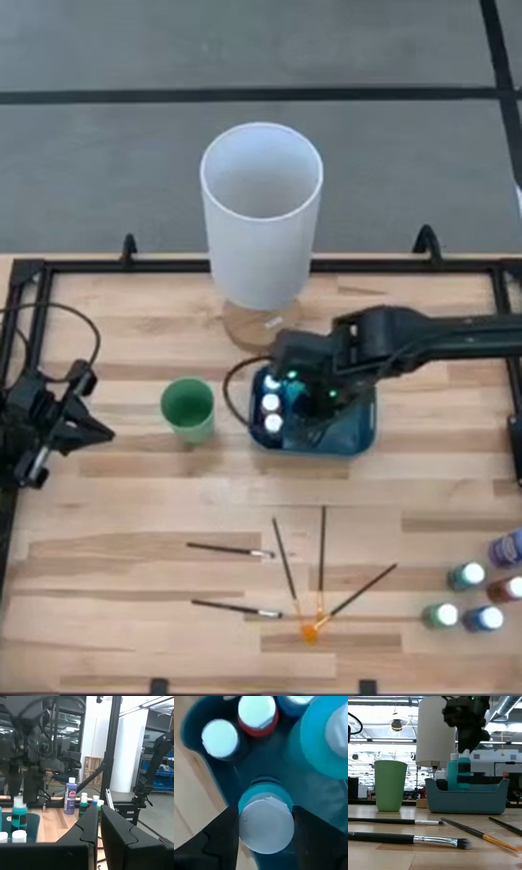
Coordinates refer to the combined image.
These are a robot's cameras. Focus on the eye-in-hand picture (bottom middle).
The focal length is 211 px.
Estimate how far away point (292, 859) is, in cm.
25.3
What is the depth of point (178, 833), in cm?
27.2
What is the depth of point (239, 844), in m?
0.266
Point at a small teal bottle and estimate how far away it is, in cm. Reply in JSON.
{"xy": [264, 818], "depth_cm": 9.9}
